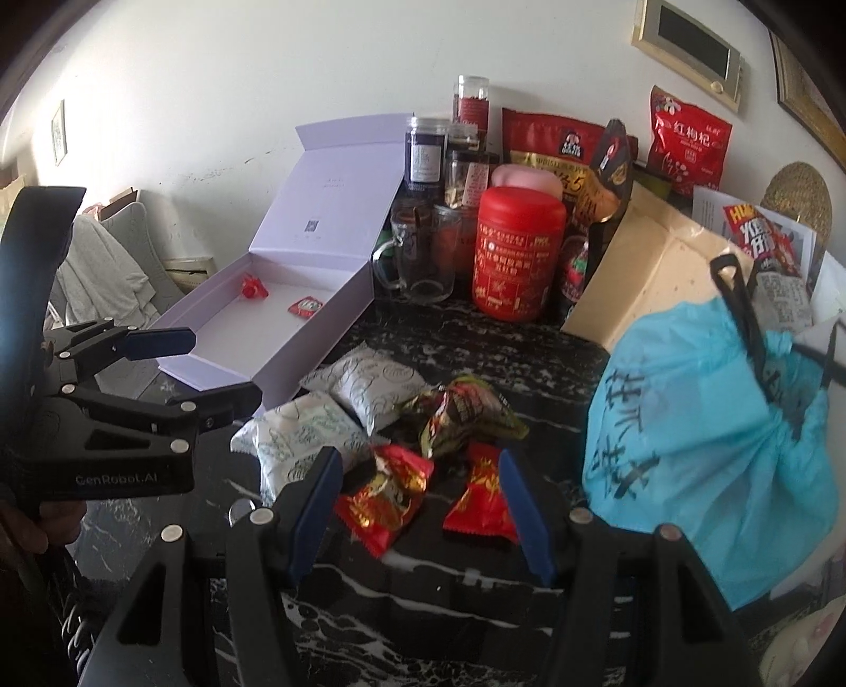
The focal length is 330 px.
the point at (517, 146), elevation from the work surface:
19.5 centimeters
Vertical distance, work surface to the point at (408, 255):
6.6 centimeters
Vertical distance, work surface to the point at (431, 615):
0.0 centimeters
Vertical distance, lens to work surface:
23.1 centimeters
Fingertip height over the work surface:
11.6 centimeters
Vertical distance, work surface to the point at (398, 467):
2.9 centimeters
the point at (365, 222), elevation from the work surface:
9.4 centimeters
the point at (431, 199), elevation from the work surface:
11.7 centimeters
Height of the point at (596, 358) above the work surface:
0.0 centimeters
